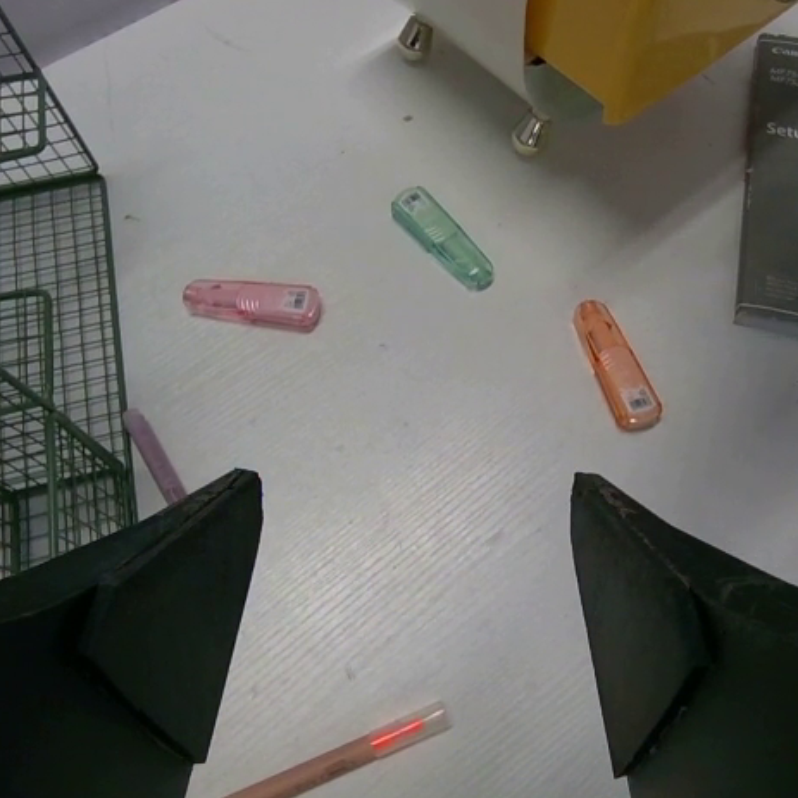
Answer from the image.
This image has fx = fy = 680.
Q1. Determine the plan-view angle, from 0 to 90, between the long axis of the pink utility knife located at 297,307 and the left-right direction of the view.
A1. 10°

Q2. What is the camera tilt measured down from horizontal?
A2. 66°

